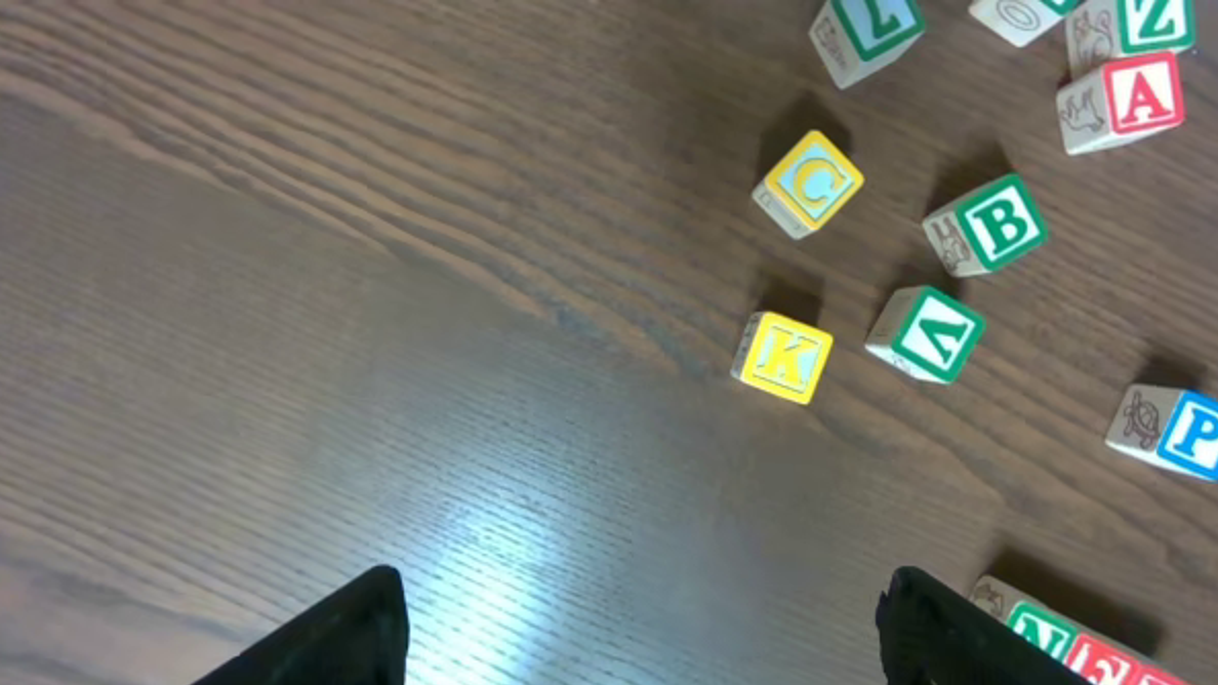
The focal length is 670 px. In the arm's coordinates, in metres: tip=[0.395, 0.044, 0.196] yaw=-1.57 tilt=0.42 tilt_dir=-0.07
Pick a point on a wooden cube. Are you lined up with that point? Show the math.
Wooden cube: at (1122, 103)
Spot straight below the gripper: (622, 429)
Error right in the image: about 0.198 m
Error up in the image: about 0.135 m
Image right, in the arm's axes = (cos(yaw), sin(yaw)) = (cos(-1.57), sin(-1.57)) = (0.001, -1.000)
Image up, in the arm's axes = (-sin(yaw), cos(yaw)) = (1.000, 0.001)
Move = error right * image right + error up * image up = 0.198 * (0.001, -1.000) + 0.135 * (1.000, 0.001) = (0.135, -0.198) m
Goal = tip + move = (0.395, 0.044) + (0.135, -0.198) = (0.530, -0.154) m
Length of the move = sqrt(0.135^2 + (-0.198)^2) = 0.240 m
Lined up (within 0.02 m)? 0.240 >= 0.02, so no
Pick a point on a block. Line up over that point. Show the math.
Block: at (786, 347)
Spot straight below the gripper: (622, 429)
Error right in the image: about 0.065 m
Error up in the image: about 0.037 m
Image right, in the arm's axes = (cos(yaw), sin(yaw)) = (cos(-1.57), sin(-1.57)) = (0.001, -1.000)
Image up, in the arm's axes = (-sin(yaw), cos(yaw)) = (1.000, 0.001)
Move = error right * image right + error up * image up = 0.065 * (0.001, -1.000) + 0.037 * (1.000, 0.001) = (0.037, -0.065) m
Goal = tip + move = (0.395, 0.044) + (0.037, -0.065) = (0.432, -0.021) m
Length of the move = sqrt(0.037^2 + (-0.065)^2) = 0.075 m
Lined up to begin with (within 0.02 m)? 0.075 >= 0.02, so no
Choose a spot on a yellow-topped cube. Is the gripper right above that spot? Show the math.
Yellow-topped cube: at (813, 181)
Spot straight below the gripper: (622, 429)
Error right in the image: about 0.074 m
Error up in the image: about 0.103 m
Image right, in the arm's axes = (cos(yaw), sin(yaw)) = (cos(-1.57), sin(-1.57)) = (0.001, -1.000)
Image up, in the arm's axes = (-sin(yaw), cos(yaw)) = (1.000, 0.001)
Move = error right * image right + error up * image up = 0.074 * (0.001, -1.000) + 0.103 * (1.000, 0.001) = (0.103, -0.074) m
Goal = tip + move = (0.395, 0.044) + (0.103, -0.074) = (0.498, -0.030) m
Length of the move = sqrt(0.103^2 + (-0.074)^2) = 0.127 m
Lined up (within 0.02 m)? 0.127 >= 0.02, so no
